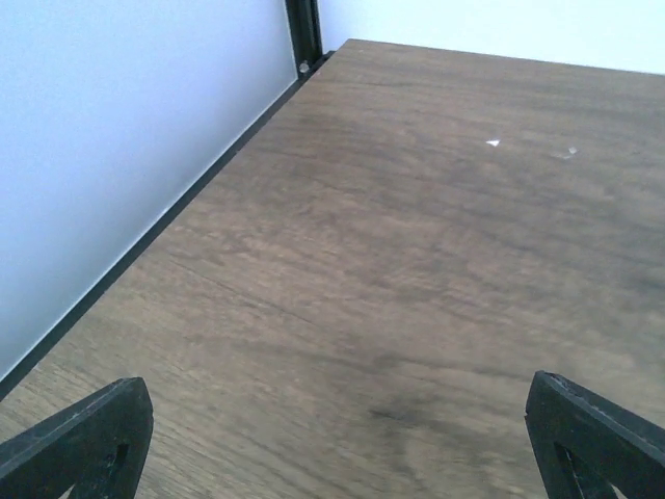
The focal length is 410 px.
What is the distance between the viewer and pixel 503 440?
0.20 meters

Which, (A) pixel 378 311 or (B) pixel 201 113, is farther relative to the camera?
(B) pixel 201 113

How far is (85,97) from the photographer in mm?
304

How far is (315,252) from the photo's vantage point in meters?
0.29

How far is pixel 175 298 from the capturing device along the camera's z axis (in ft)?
0.91

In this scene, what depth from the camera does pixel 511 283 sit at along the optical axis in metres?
0.26

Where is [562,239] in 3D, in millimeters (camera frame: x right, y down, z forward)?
(156, -9, 279)

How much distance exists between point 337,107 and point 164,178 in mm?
184

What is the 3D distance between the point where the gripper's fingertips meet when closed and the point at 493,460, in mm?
143

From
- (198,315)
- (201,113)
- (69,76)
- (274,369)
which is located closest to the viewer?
(274,369)

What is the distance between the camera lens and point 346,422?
214 millimetres

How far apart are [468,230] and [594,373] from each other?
0.12 metres

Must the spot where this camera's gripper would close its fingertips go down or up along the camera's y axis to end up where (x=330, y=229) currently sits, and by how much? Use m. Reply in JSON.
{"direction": "up", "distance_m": 0.053}

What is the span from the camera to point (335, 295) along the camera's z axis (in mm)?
267

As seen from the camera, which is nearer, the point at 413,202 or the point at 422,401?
the point at 422,401

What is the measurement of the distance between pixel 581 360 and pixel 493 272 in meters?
0.07

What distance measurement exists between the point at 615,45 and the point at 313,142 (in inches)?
12.57

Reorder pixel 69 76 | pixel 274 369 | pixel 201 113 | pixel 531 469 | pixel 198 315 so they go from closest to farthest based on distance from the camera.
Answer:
pixel 531 469 < pixel 274 369 < pixel 198 315 < pixel 69 76 < pixel 201 113

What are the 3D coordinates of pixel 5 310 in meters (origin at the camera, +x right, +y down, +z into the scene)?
(-0.240, 0.041, 0.292)

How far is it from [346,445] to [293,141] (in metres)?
0.27

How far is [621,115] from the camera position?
362 millimetres

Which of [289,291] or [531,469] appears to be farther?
[289,291]

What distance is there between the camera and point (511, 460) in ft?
0.64

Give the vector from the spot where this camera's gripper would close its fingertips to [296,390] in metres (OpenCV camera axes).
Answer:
(-0.023, 0.042, 0.133)

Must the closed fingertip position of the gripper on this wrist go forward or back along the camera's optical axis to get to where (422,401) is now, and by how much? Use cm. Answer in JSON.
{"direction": "forward", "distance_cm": 12.3}

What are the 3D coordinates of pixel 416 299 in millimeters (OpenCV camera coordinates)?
(50, 30, 259)

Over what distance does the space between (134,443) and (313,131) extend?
34.1 centimetres
